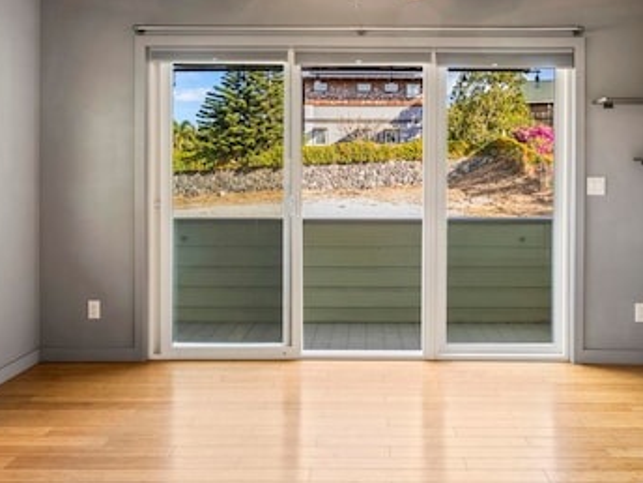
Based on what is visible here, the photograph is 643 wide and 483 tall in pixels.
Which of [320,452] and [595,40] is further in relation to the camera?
[595,40]

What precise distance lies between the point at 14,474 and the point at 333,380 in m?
1.64

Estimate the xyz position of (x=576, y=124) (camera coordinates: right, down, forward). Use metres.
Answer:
(1.60, -0.73, 3.72)

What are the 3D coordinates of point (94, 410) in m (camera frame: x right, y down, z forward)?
(-1.12, 0.83, 3.27)

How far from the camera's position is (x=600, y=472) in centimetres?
253

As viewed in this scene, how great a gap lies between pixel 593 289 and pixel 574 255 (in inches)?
9.6

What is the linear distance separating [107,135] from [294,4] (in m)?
1.42

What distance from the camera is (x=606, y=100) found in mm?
3580

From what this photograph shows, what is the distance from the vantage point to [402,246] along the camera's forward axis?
403 centimetres

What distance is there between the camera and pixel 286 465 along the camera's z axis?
105 inches

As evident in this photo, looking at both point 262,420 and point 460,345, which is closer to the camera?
point 262,420

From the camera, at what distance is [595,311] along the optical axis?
12.6 ft

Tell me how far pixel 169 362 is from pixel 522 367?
2.20 metres

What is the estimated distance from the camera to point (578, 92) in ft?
12.1

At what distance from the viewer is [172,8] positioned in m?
3.79

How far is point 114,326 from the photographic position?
4029mm

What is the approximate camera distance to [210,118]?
13.1 feet

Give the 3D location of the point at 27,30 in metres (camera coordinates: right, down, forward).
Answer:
(-1.75, -1.27, 3.72)

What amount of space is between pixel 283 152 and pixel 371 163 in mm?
569

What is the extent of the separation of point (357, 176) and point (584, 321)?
1.69 m

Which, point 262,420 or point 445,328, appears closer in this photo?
point 262,420
